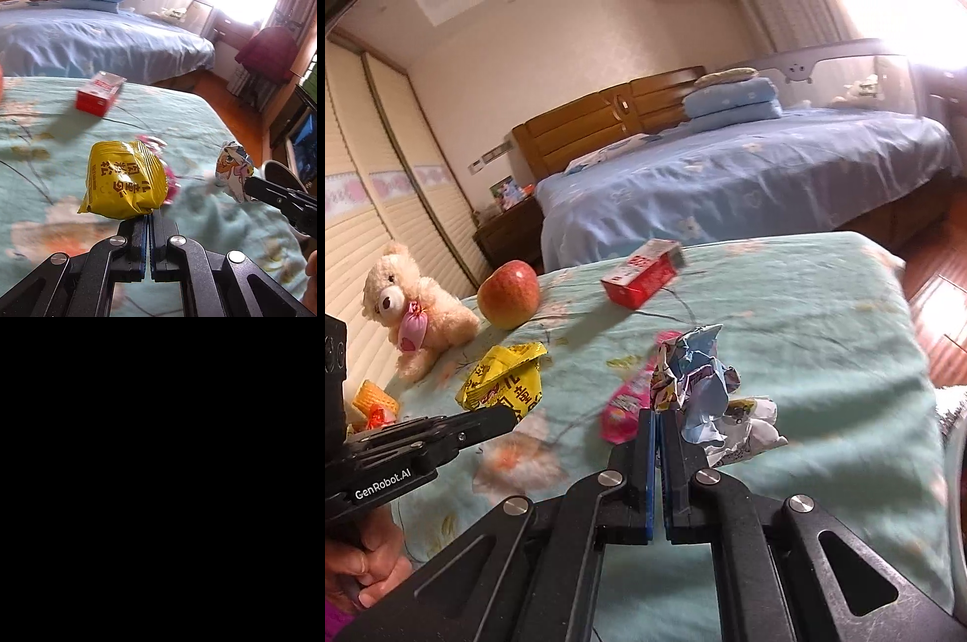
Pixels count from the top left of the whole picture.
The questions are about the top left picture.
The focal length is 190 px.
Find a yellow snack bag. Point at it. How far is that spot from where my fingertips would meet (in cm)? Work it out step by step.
Where the fingertips would meet: at (144, 205), depth: about 13.1 cm
Yellow snack bag: at (124, 183), depth: about 9.9 cm
Forward = object depth - fingertip depth = 9.9 - 13.1 = -3.2 cm
Right of the fingertips: about -1.1 cm
Down from the fingertips: about -2.0 cm
Straight-line distance = sqrt(forward^2 + right^2 + down^2) = sqrt((-3.2)^2 + (-1.1)^2 + (-2.0)^2) = 3.9 cm
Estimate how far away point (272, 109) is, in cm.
162.0
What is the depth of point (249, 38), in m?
1.802
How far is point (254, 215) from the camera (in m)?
0.214
